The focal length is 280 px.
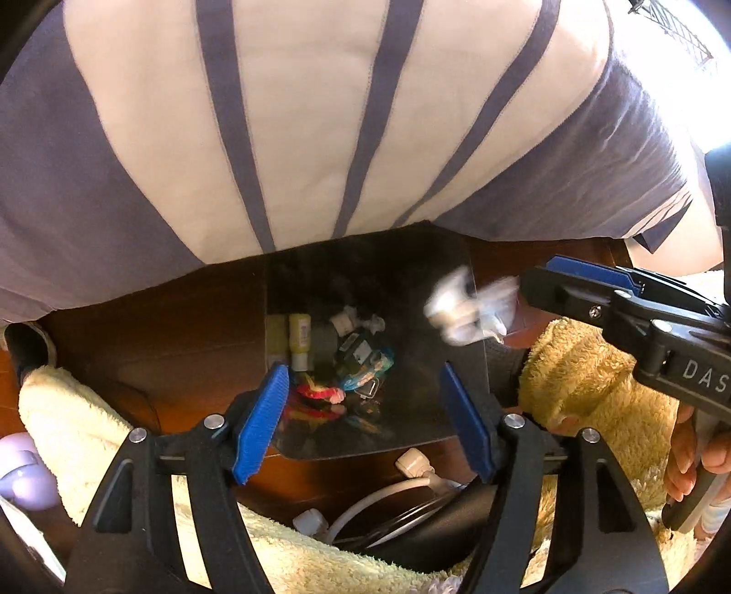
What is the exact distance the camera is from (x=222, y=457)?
60 millimetres

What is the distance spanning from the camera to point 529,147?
4.83 inches

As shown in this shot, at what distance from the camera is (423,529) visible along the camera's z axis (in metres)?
0.211

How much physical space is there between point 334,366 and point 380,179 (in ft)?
1.036

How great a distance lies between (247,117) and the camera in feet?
0.250

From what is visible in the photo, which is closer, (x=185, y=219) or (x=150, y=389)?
(x=185, y=219)

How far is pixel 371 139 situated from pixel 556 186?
151 mm

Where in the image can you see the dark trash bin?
(419, 404)

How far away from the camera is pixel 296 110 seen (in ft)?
0.265

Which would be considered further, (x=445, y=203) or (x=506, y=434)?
(x=445, y=203)

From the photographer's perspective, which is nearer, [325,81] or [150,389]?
[325,81]

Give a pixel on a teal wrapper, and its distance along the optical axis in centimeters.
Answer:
(370,374), 41.1 centimeters

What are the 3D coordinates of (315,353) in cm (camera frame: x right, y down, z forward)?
(-7.5, 8.5, 40.1)

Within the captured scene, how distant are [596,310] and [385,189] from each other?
0.407 feet

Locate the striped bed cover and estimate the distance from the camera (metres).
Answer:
(319, 136), 0.097 metres

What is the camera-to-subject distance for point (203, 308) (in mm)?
385

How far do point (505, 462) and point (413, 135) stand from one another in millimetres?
127

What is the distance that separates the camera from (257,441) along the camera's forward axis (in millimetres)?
75

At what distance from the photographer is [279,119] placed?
0.271ft

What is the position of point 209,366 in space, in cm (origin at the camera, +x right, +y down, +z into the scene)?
(-23.8, 10.8, 36.8)
